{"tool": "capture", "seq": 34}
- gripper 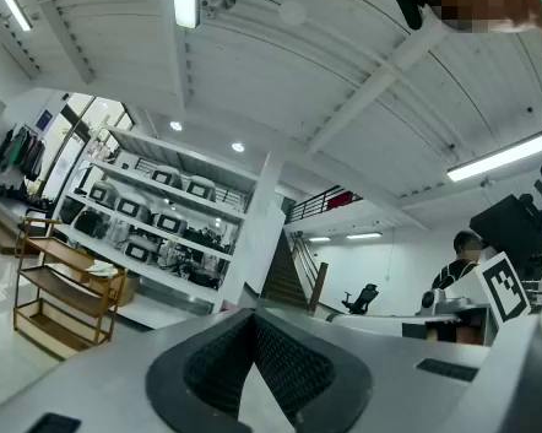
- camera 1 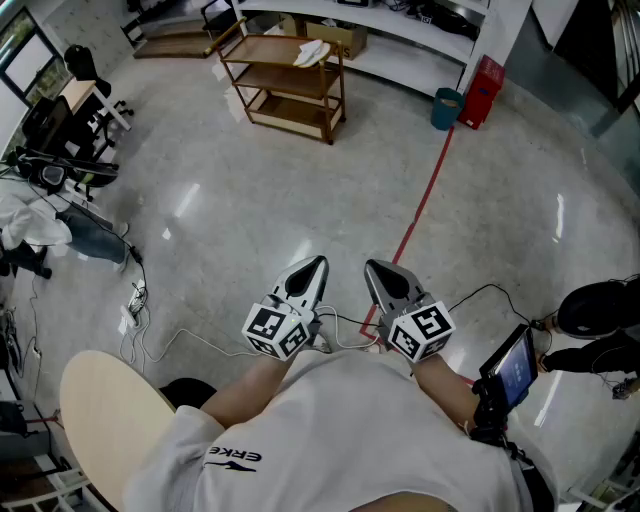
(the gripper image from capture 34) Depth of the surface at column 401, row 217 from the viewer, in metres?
3.82
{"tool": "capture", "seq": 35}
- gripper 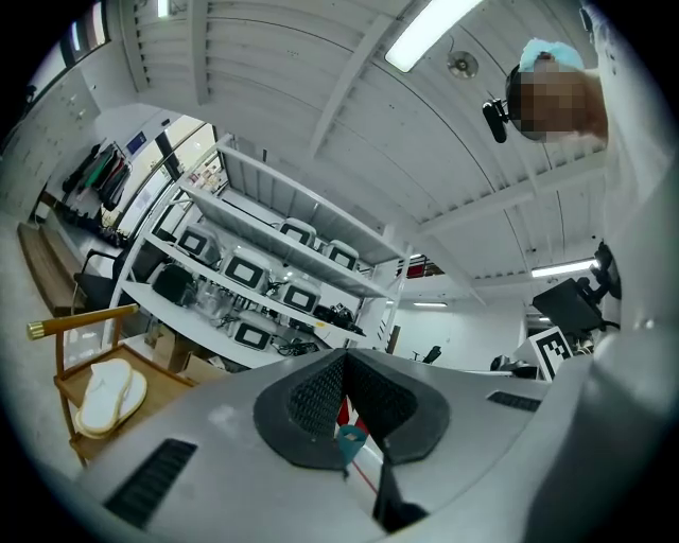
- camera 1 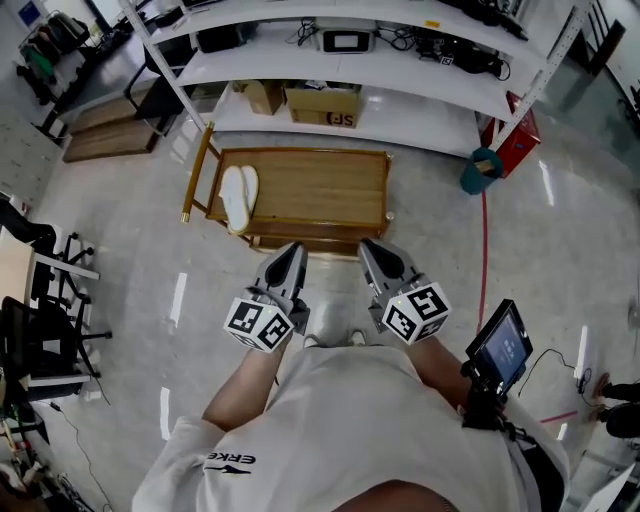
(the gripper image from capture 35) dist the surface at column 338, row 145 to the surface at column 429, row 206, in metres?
1.44
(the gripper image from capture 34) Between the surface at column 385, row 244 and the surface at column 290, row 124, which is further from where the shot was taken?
surface at column 385, row 244
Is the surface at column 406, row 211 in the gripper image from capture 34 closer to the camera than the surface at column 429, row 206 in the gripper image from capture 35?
no
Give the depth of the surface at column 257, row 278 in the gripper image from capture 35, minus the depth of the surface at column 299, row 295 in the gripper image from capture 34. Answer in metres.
-3.72
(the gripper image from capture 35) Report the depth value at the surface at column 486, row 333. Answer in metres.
3.22
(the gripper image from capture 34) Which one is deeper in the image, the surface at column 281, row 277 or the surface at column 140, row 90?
surface at column 281, row 277
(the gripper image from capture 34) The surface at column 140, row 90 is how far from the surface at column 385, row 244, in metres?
6.14
